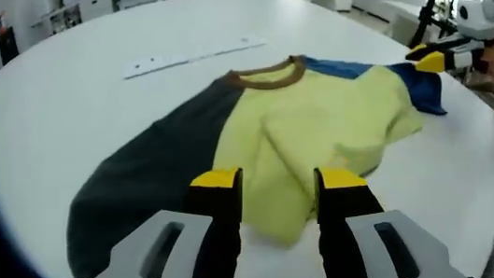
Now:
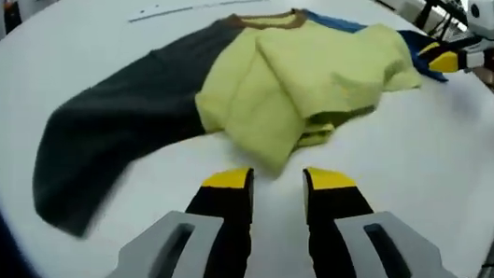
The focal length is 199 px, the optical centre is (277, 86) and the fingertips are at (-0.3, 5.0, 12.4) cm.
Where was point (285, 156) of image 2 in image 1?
[297, 232]
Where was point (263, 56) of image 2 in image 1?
[266, 126]
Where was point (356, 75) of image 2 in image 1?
[358, 139]
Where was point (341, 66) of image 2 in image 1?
[343, 129]
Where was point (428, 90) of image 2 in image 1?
[428, 129]
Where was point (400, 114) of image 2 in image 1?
[403, 162]
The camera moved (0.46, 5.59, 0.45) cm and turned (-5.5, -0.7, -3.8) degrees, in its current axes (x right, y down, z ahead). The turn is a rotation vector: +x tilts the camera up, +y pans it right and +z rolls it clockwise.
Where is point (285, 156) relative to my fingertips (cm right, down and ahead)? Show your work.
Match in image 1: (297, 232)
Lens distortion: too large to triangulate
Estimated depth: about 13.4 cm
Right of the camera: about 0.5 cm
Down from the camera: about 4.9 cm
Offset = (right, down, depth) - fingertips = (0.5, 4.9, 13.4) - (-0.3, 5.0, 12.4) = (0.8, -0.1, 1.0) cm
Would closing now pinch that exact spot? maybe
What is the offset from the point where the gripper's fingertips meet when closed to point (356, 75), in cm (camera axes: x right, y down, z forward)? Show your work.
Match in image 1: (358, 139)
Lens distortion: too large to triangulate
Estimated depth: about 19.4 cm
Right of the camera: about 8.1 cm
Down from the camera: about -1.2 cm
Offset = (right, down, depth) - fingertips = (8.1, -1.2, 19.4) - (-0.3, 5.0, 12.4) = (8.4, -6.2, 7.0) cm
Would closing now pinch that exact spot? no
